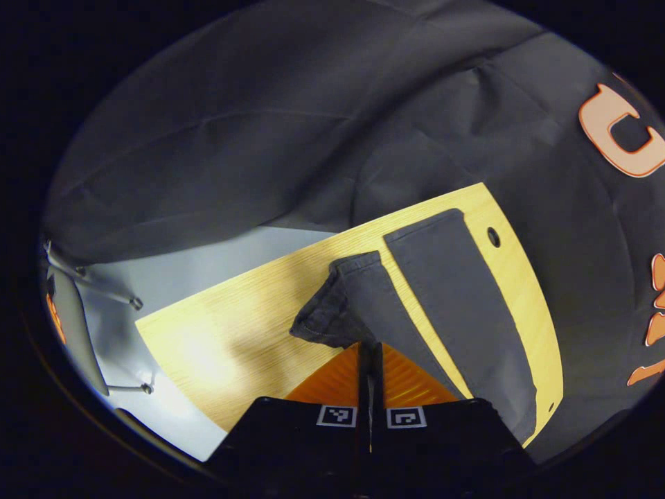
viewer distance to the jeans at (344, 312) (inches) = 9.3
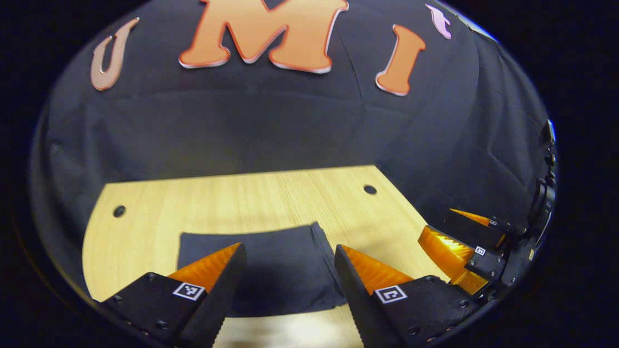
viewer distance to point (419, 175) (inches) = 28.2
